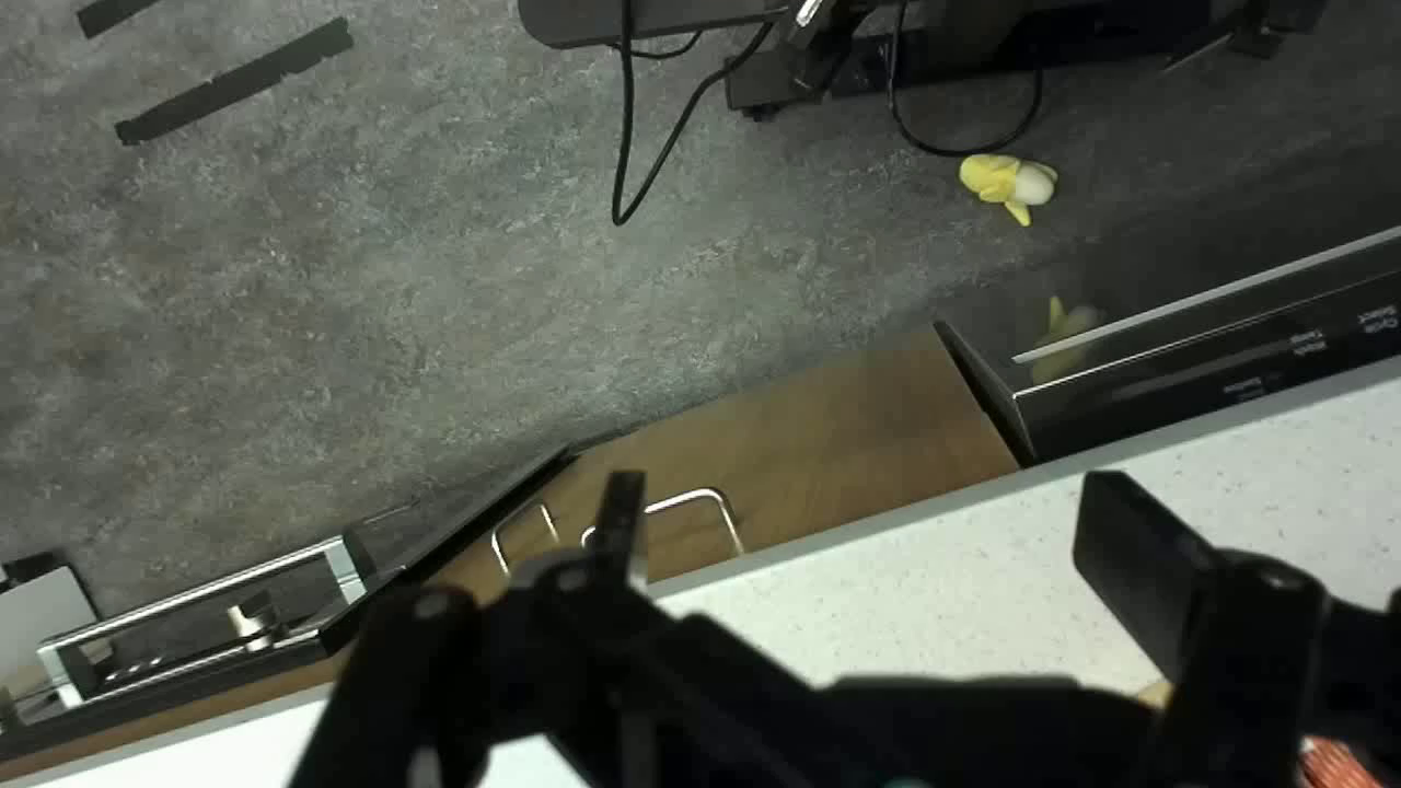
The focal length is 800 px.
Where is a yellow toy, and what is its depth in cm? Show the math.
Position in the image: (1009, 182)
Endpoints: (972, 155), (1045, 202)
Size in the image = sqrt((1045 - 972)^2 + (202 - 155)^2) = 87 px
Real size ≈ 11.9 cm
Distance from the camera = focal length * real size / size in the image = 800 * 11.9 / 87 = 109.4 cm
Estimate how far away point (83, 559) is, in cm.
160.0
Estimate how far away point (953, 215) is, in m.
1.164
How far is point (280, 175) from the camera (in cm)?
136.3
